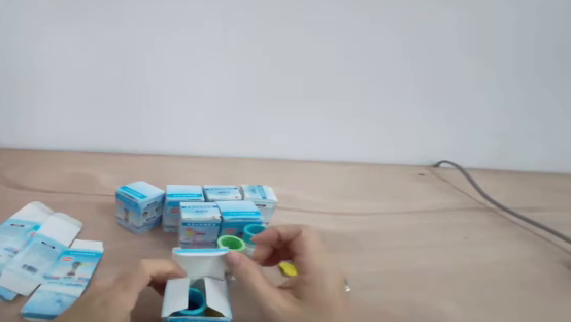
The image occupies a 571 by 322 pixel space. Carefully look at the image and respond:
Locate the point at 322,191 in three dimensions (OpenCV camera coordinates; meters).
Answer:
(0.058, 0.069, 0.608)

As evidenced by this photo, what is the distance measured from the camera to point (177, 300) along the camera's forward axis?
22.9cm

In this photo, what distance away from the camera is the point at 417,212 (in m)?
0.592

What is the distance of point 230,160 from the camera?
28.25 inches

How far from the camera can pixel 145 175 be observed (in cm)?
54.2

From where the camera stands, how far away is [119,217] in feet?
1.237

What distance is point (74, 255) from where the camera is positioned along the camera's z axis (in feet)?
1.036

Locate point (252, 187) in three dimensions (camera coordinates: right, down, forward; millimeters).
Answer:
(-41, 45, 430)

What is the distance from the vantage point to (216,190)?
40.9cm

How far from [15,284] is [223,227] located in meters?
0.228

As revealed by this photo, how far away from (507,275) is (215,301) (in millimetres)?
376

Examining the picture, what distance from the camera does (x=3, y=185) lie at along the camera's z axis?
1.370ft

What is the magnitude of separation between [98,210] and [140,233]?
0.331 ft

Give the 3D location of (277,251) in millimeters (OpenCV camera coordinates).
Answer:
(-6, 97, 278)

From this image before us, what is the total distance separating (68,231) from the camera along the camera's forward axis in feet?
1.130
